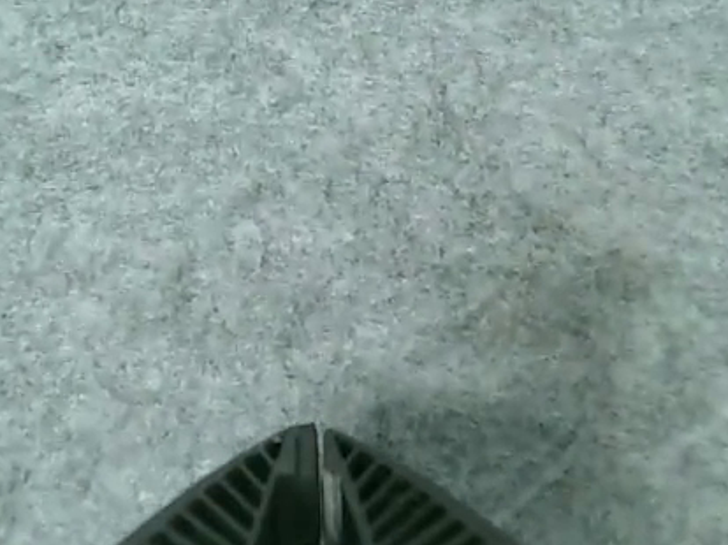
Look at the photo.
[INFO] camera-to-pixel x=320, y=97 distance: 0.208 metres
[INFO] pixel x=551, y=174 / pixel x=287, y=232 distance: 0.067 metres
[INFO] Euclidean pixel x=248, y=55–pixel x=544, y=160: 0.083 metres
